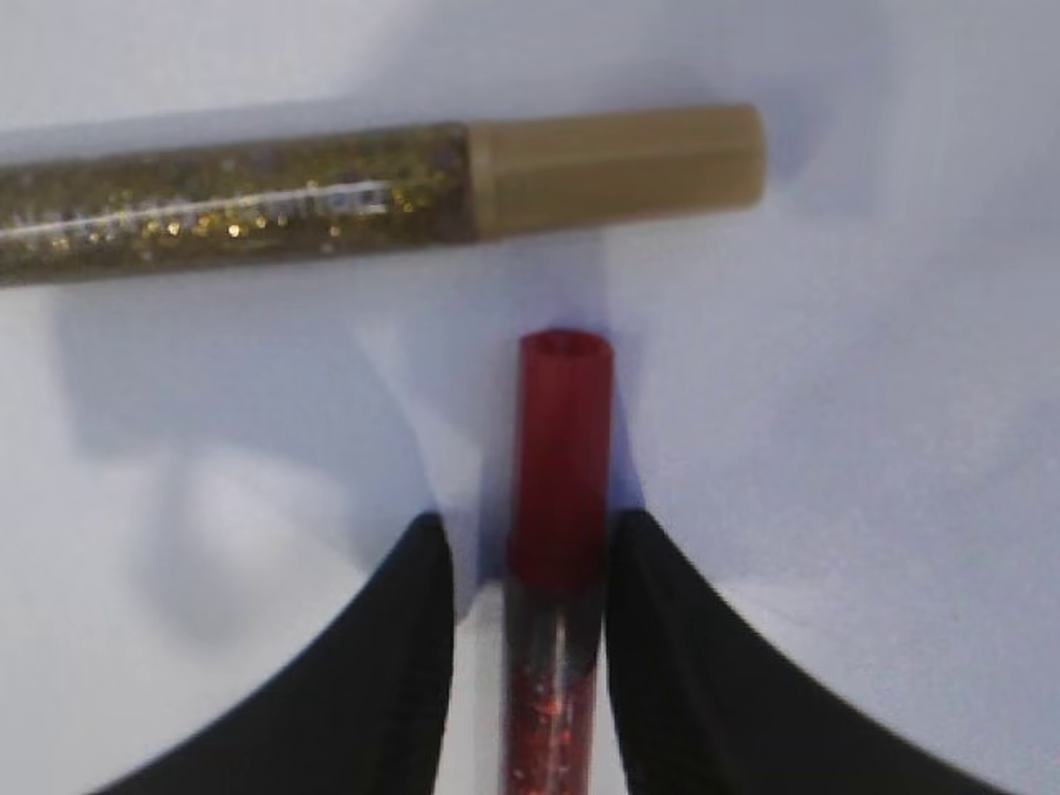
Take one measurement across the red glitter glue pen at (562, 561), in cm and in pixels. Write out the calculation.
Actual span ≈ 1.3 cm
Edges: (507, 559), (604, 564)
Span in pixels = sqrt((604 - 507)^2 + (564 - 559)^2) = 97 px
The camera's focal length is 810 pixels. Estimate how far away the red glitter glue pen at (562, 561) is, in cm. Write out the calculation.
Depth = focal length * actual span / span in pixels = 810 * 1.3 / 97 = 10.9 cm
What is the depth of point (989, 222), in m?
0.103
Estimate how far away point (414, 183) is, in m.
0.089
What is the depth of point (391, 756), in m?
0.075
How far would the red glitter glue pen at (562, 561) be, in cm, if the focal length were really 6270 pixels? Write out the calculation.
Depth = focal length * actual span / span in pixels = 6270 * 1.3 / 97 = 84.0 cm
